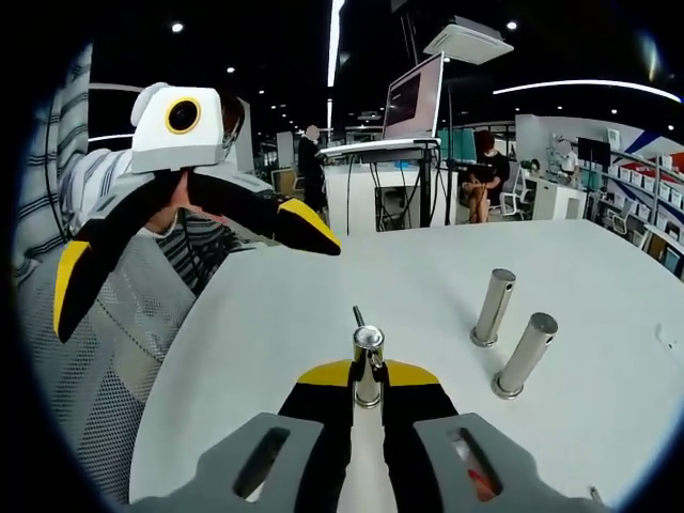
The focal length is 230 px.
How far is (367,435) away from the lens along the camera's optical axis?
0.106 metres

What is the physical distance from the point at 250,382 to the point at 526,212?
3.684m

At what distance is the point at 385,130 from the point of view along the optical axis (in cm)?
66.5

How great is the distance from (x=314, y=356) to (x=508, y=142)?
20.115 feet

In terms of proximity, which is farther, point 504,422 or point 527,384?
point 527,384

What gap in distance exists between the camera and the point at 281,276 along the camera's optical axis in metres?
0.290

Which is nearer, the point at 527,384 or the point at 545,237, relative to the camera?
the point at 527,384

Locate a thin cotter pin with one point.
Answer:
(358, 316)

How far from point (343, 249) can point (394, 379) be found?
0.278 metres

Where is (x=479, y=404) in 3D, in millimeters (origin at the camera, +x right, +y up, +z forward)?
(82, -96, 113)

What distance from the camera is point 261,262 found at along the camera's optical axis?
333 mm

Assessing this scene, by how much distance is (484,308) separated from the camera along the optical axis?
15.6cm

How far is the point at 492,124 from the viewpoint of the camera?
3.952m

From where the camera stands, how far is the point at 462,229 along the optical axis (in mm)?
415

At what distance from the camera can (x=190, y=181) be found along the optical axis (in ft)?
0.414

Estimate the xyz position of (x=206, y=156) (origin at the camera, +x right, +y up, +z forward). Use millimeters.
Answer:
(-112, 78, 128)

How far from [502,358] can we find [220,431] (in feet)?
0.714
